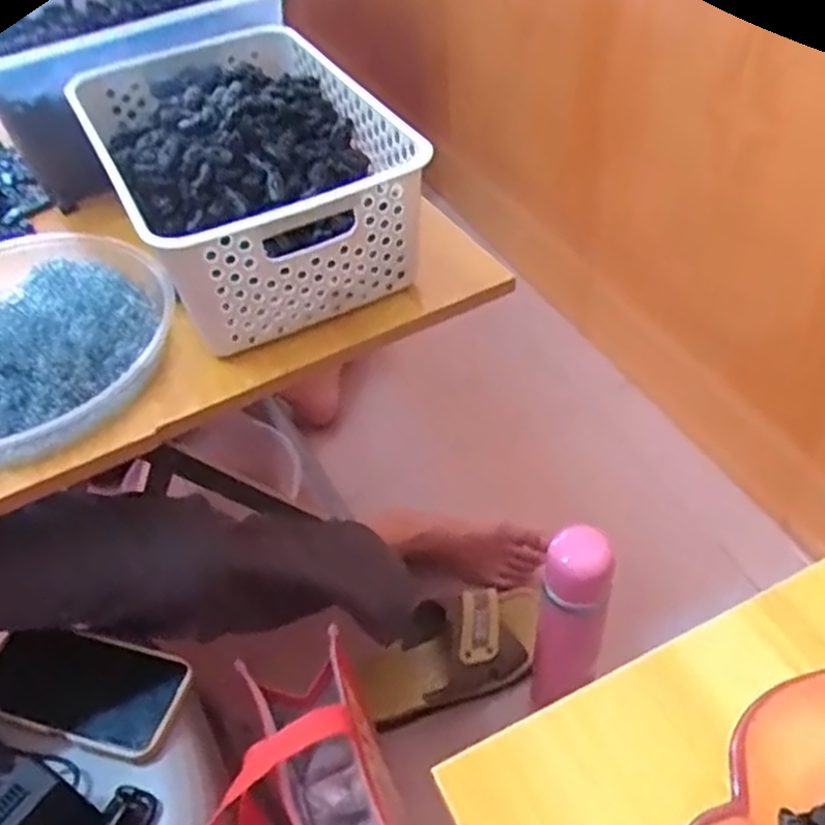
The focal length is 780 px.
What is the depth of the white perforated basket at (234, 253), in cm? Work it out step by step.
Edge pixels: (203, 40), (345, 313)
Real size ≈ 25.1 cm
Apparent size = √((345 − 203)² + (313 − 40)²) = 308 px
Distance from the camera = focal length × real size / apparent size = 780 × 25.1 / 308 = 63.6 cm
